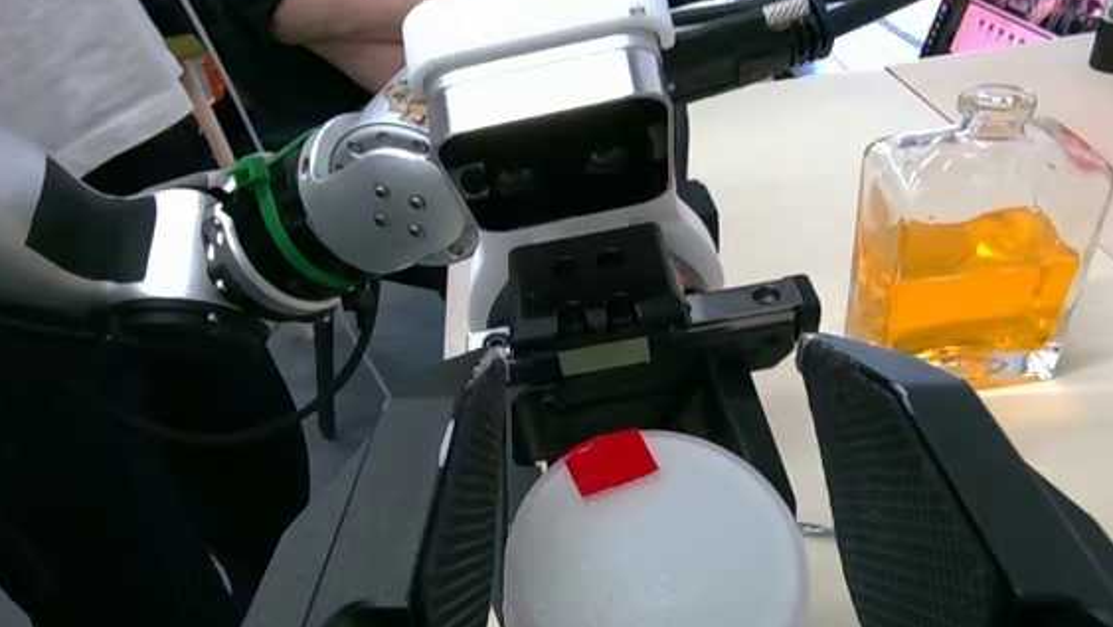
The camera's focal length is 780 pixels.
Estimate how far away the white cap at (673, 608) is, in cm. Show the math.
True size ≈ 3.6 cm
Edges: (505, 608), (807, 608)
Size in pixels = 807 − 505 = 302 px
Distance from the camera = focal length × true size / size in pixels = 780 × 3.6 / 302 = 9.3 cm
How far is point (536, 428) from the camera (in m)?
0.165
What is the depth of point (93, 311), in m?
0.288
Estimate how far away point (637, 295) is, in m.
0.156
